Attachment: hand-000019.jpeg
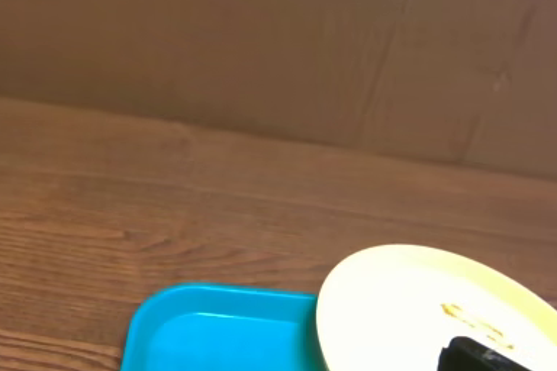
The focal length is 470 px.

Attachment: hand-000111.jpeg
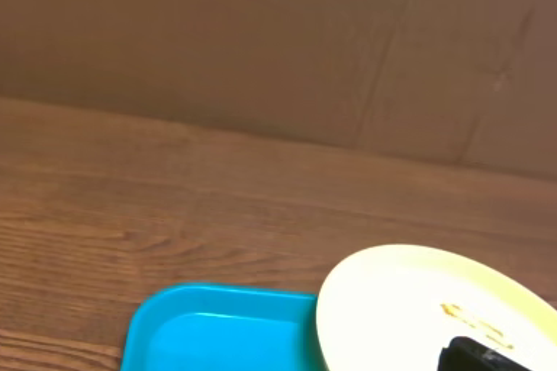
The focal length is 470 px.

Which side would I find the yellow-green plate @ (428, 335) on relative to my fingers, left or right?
Right.
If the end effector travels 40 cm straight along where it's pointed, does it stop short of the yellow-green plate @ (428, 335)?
No.
